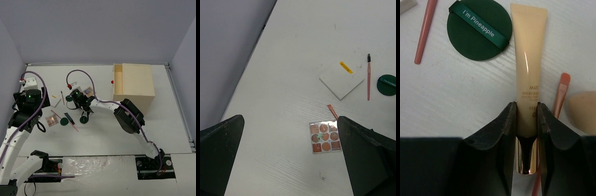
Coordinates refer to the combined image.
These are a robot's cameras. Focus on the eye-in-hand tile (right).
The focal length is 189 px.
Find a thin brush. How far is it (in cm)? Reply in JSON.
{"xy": [561, 92], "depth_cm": 15.6}
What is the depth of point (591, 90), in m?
0.16
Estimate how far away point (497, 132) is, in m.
0.09
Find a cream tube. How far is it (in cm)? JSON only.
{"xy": [528, 53], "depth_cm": 14.5}
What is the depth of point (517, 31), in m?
0.15
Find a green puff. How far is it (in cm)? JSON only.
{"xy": [479, 28], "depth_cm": 14.5}
